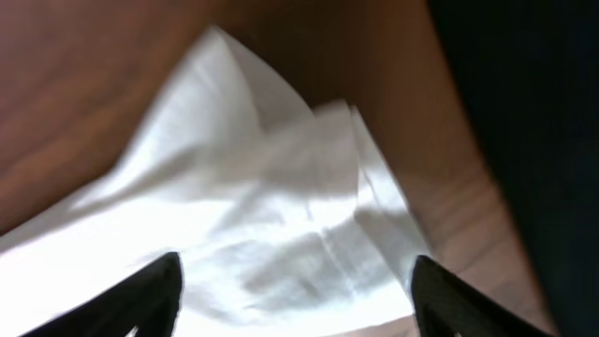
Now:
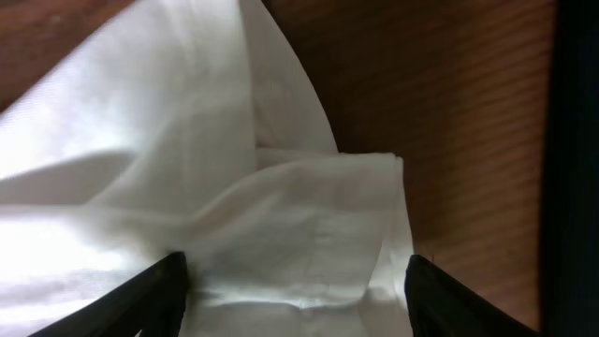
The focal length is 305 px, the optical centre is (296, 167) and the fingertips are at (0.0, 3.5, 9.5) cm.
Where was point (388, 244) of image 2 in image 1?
[363, 163]
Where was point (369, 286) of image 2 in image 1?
[358, 202]
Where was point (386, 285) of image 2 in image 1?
[372, 199]
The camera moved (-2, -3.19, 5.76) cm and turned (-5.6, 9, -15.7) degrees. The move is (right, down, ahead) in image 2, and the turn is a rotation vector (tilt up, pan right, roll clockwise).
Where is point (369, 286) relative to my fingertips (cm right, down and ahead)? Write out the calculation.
Match in image 1: (358, 202)
Lens distortion: small
Without the rotation = (358, 202) rotated by (5.6, -9, 15.7) degrees = (302, 181)
Disparity in y = 181 − 286 = -105 px
Pixels from centre = 181 − 167 = 14 px
Depth = (focal length × move down − pixels from centre × move ahead) / disparity = (305 × (-3.19) − 14 × 5.76) / (-105) = (-972.95 − 80.64) / (-105) = -1053.59 / (-105) = 10.0 cm
Right of the camera = (x − centre x) × depth / focal length = (369 − 296) × 10.0 / 305 = 2.4 cm
Down from the camera = (y − centre y) × depth / focal length = (286 − 167) × 10.0 / 305 = 3.9 cm
Offset = (right, down, depth) − fingertips = (2.4, 3.9, 10.0) − (0.0, 3.5, 9.5) = (2.4, 0.4, 0.5) cm
Between the fingers? maybe
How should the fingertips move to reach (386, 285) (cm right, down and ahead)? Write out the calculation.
Match in image 1: (372, 199)
Lens distortion: small
Without the rotation = (372, 199) rotated by (5.6, -9, 15.7) degrees = (316, 181)
Disparity in y = 181 − 285 = -104 px
Pixels from centre = 181 − 167 = 14 px
Depth = (focal length × move down − pixels from centre × move ahead) / disparity = (305 × (-3.19) − 14 × 5.76) / (-104) = (-972.95 − 80.64) / (-104) = -1053.59 / (-104) = 10.1 cm
Right of the camera = (x − centre x) × depth / focal length = (386 − 296) × 10.1 / 305 = 3.0 cm
Down from the camera = (y − centre y) × depth / focal length = (285 − 167) × 10.1 / 305 = 3.9 cm
Offset = (right, down, depth) − fingertips = (3.0, 3.9, 10.1) − (0.0, 3.5, 9.5) = (3.0, 0.4, 0.6) cm
Between the fingers? maybe
